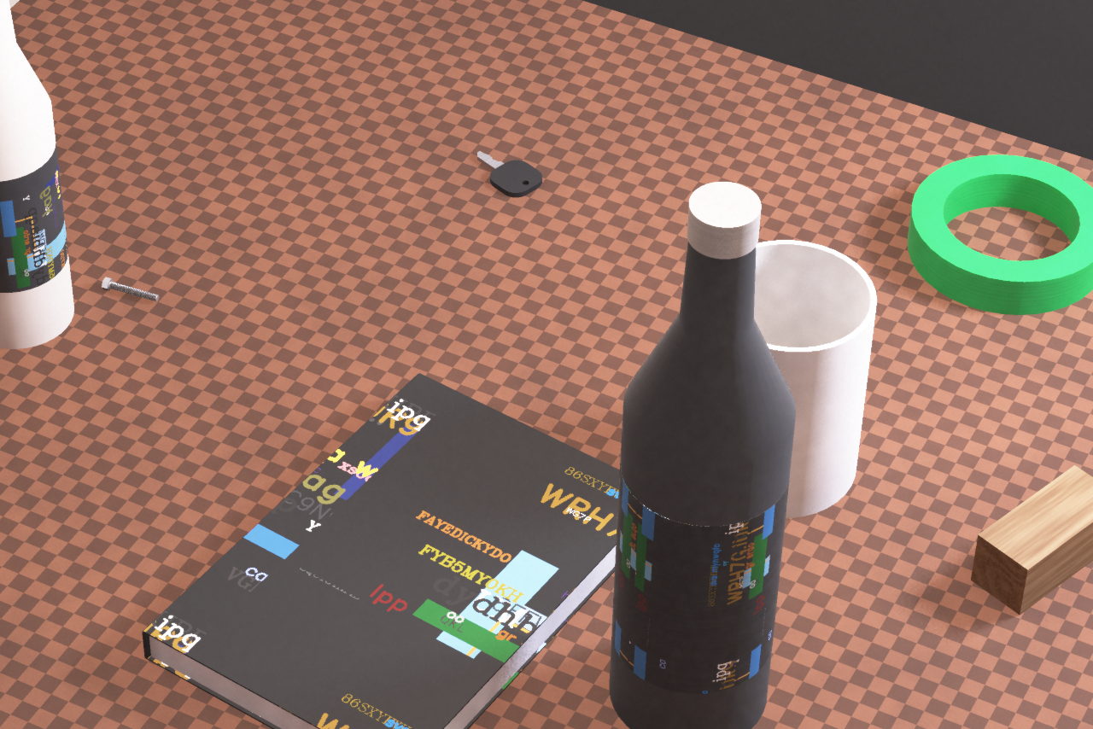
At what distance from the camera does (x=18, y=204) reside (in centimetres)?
157.6

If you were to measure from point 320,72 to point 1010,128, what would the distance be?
0.516 metres

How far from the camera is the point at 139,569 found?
1.521 metres

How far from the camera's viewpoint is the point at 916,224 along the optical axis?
5.560 ft

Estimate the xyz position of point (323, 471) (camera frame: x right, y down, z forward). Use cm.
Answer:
(-11.3, 5.4, 154.7)

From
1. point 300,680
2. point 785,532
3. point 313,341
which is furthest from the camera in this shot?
point 313,341

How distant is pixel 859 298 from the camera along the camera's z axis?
60.30 inches

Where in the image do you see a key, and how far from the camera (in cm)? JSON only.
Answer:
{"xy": [511, 176], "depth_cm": 175.2}

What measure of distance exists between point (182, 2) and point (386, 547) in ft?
1.652

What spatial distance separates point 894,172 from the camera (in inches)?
69.55

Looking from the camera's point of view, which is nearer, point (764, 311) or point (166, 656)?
point (166, 656)

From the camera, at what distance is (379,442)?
1563 mm

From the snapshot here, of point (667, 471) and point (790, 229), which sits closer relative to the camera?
point (667, 471)

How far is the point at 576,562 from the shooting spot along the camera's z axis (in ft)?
4.931

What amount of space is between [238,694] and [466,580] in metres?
0.126

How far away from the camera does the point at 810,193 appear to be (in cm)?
175.1

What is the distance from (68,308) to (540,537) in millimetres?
310

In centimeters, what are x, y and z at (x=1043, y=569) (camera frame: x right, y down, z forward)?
(24.4, 10.1, 150.1)
